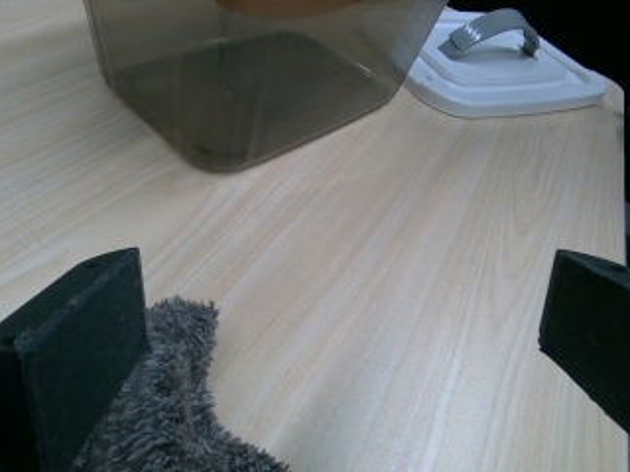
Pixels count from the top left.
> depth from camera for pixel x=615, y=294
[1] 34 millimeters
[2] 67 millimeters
2
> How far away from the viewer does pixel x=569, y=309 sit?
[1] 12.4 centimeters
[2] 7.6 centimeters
2
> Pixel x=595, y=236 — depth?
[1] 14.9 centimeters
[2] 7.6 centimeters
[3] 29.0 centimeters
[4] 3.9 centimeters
3
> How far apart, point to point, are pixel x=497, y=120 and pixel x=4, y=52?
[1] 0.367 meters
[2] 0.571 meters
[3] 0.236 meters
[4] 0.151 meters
1
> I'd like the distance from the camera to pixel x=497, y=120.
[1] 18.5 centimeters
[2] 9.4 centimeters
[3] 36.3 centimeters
3
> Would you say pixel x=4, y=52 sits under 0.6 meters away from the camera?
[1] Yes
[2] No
1
